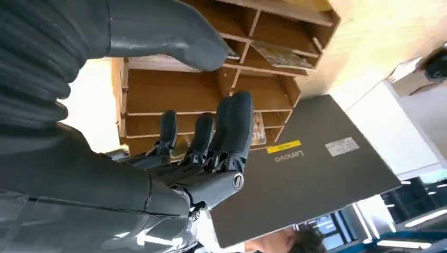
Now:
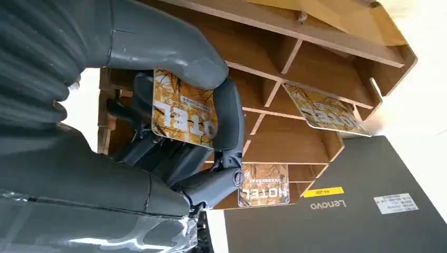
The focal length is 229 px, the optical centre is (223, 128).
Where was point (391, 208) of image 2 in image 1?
[339, 151]
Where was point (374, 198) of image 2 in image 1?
[325, 145]
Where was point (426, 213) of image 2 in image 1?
[365, 152]
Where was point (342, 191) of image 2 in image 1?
[299, 143]
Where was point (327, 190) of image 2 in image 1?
[287, 144]
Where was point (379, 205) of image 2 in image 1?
[329, 150]
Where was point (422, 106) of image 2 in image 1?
[354, 63]
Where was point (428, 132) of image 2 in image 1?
[363, 88]
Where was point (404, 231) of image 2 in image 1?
[349, 166]
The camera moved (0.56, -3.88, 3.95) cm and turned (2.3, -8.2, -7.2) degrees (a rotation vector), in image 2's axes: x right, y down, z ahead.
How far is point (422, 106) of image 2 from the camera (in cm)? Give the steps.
Same point in image 1: (354, 63)
Lens distortion: small
Corrected for the turn = (354, 63) rotated by (-2.3, 8.2, 7.2) degrees = (408, 87)
Parallax in y = 87 - 106 = -19 px
Pixels from centre = 87 - 128 = -41 px
Depth = (focal length * move down - pixels from centre * move ahead) / parallax = (229 * (-3.88) - (-41) * 3.95) / (-19) = (-888.52 - (-161.95)) / (-19) = -726.57 / (-19) = 38.2 cm
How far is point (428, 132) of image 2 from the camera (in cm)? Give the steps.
Same point in image 1: (363, 88)
Lens distortion: small
Corrected for the turn = (363, 88) rotated by (-2.3, 8.2, 7.2) degrees = (416, 115)
Parallax in y = 115 - 132 = -17 px
Pixels from centre = 115 - 128 = -13 px
Depth = (focal length * move down - pixels from centre * move ahead) / parallax = (229 * (-3.88) - (-13) * 3.95) / (-17) = (-888.52 - (-51.35)) / (-17) = -837.17 / (-17) = 49.2 cm
